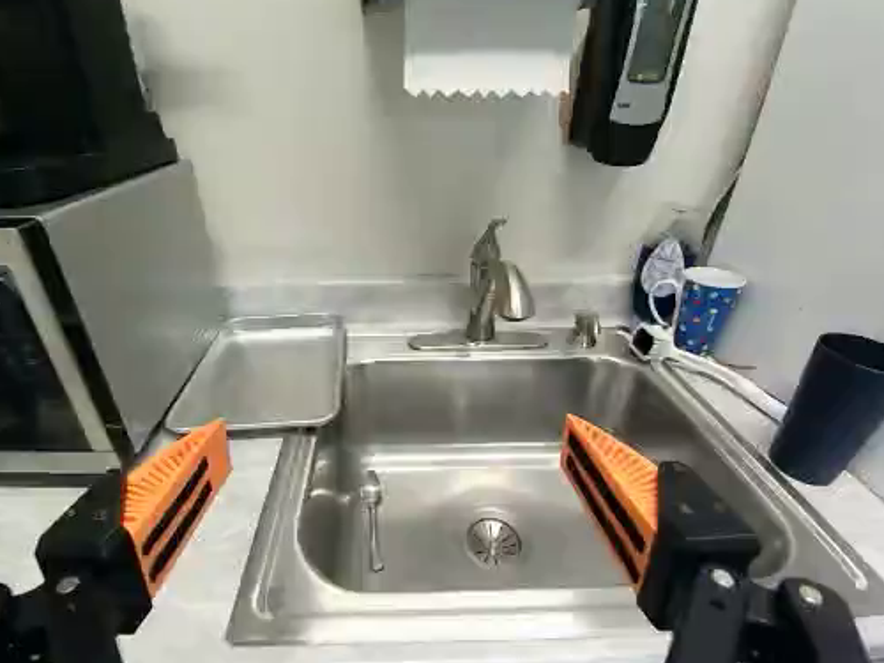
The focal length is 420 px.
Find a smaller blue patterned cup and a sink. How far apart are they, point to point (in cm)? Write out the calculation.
Smaller blue patterned cup: at (709, 312), depth: about 68.8 cm
Sink: at (517, 502), depth: about 73.8 cm
Gap across the image: about 44.9 cm
Depth gap = 73.8 - 68.8 = 5.0 cm
Total distance = sqrt(gap across the image^2 + depth gap^2) = sqrt(44.9^2 + 5.0^2) = 45.2 cm
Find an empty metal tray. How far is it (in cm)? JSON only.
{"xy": [262, 372], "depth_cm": 72.0}
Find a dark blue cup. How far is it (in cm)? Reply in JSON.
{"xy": [844, 405], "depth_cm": 44.3}
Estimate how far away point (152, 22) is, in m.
0.617
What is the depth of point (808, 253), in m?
0.576
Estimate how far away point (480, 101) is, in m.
0.694
